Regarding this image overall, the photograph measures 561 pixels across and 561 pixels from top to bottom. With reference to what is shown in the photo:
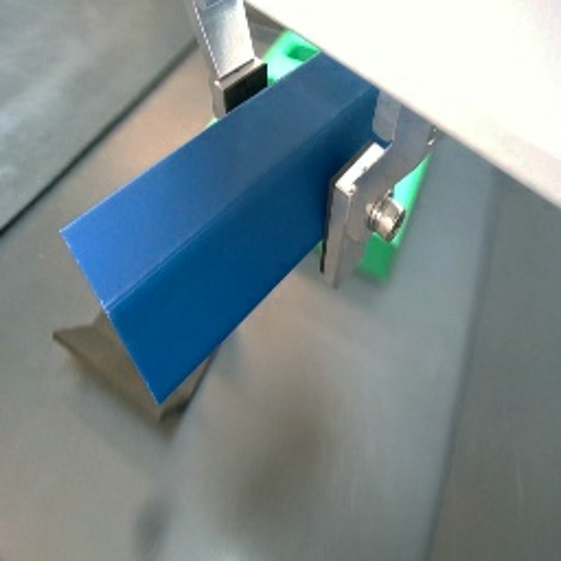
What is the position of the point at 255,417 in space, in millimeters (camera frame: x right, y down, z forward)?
(-16, 88, 294)

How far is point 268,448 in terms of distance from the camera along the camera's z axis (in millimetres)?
282

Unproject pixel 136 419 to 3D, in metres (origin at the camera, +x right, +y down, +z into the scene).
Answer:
(-0.119, 0.091, 0.295)

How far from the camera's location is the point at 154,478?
273mm

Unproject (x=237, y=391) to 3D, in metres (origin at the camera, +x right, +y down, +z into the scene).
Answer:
(-0.032, 0.074, 0.305)

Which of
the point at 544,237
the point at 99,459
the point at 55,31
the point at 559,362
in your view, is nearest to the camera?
the point at 559,362

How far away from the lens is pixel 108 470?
0.28 metres

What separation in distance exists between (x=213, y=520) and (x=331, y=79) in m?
0.24

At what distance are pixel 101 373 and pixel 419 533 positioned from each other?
0.26m

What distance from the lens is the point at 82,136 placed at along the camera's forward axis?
0.46 m

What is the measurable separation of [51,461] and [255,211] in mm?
285

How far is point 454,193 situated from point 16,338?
1.615ft

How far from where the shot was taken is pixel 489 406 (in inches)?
10.43

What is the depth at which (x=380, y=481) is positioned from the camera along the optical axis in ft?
0.88

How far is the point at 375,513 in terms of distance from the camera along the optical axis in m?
0.26

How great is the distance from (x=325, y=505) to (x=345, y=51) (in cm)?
25.6

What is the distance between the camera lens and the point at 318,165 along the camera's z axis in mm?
115

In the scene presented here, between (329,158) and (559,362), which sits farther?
(559,362)

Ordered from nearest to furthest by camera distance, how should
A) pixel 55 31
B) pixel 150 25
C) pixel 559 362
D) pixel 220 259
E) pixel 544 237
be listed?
pixel 220 259, pixel 559 362, pixel 544 237, pixel 55 31, pixel 150 25

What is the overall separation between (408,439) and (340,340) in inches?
3.36

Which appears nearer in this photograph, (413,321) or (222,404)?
(222,404)

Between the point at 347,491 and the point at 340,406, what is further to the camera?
the point at 340,406

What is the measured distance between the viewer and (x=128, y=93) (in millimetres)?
500
